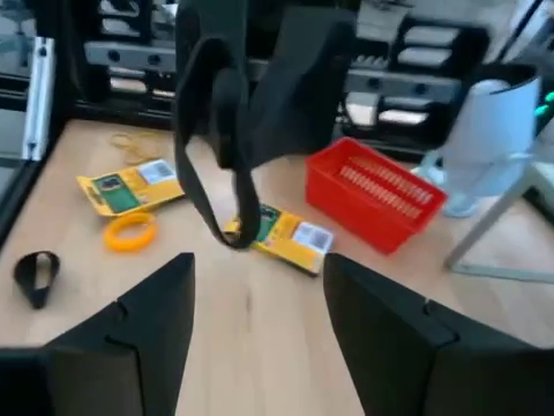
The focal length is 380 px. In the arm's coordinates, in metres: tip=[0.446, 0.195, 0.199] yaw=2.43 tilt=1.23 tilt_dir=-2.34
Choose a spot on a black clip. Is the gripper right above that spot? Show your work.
Black clip: pixel (36, 275)
Where the gripper would land: below the image
Gap right in the image ≈ -0.151 m
Gap up in the image ≈ 0.140 m
Image right, in the arm's axes = (cos(yaw), sin(yaw)) = (cos(2.43), sin(2.43)) = (-0.757, 0.653)
Image up, in the arm's axes = (-sin(yaw), cos(yaw)) = (-0.653, -0.757)
Move = gap right · image right + gap up · image up = -0.151 · (-0.757, 0.653) + 0.140 · (-0.653, -0.757) = (0.023, -0.205) m
Target = tip + move = (0.446, 0.195) + (0.023, -0.205) = (0.469, -0.010) m
Length of the move = √(0.023² + (-0.205)²) = 0.206 m
Lined up (within 0.02 m)? 0.206 ≥ 0.02, so no
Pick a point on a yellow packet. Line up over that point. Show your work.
Yellow packet: pixel (283, 236)
Where the gripper would land: below the image
Gap right in the image ≈ 0.081 m
Gap up in the image ≈ 0.227 m
Image right, in the arm's axes = (cos(yaw), sin(yaw)) = (cos(2.43), sin(2.43)) = (-0.757, 0.653)
Image up, in the arm's axes = (-sin(yaw), cos(yaw)) = (-0.653, -0.757)
Move = gap right · image right + gap up · image up = 0.081 · (-0.757, 0.653) + 0.227 · (-0.653, -0.757) = (-0.210, -0.119) m
Target = tip + move = (0.446, 0.195) + (-0.210, -0.119) = (0.236, 0.076) m
Length of the move = √((-0.210)² + (-0.119)²) = 0.241 m
Lined up before the move (within 0.02 m)? 0.241 ≥ 0.02, so no
